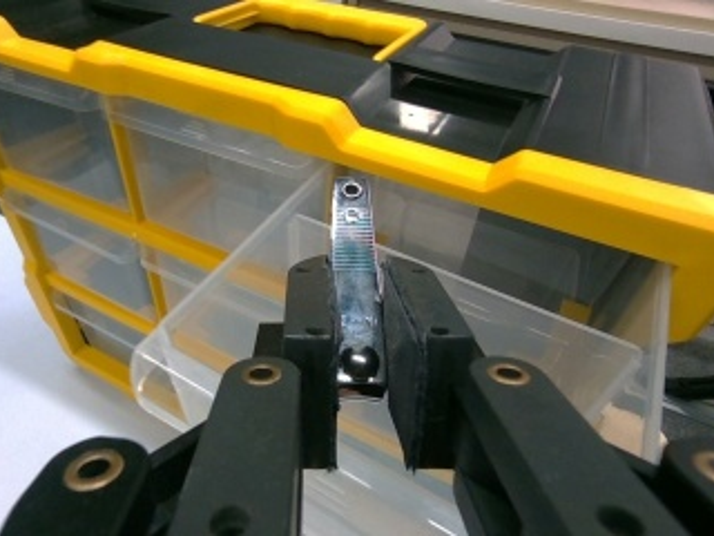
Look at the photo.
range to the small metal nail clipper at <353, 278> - 11.1 cm
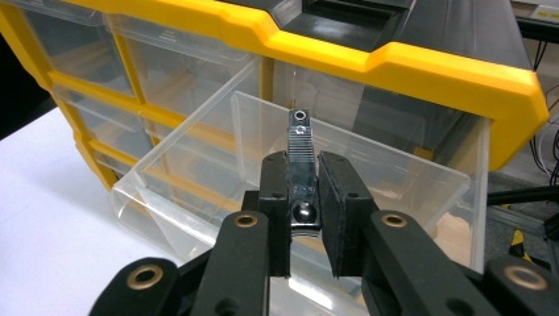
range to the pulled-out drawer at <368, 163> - 13.4 cm
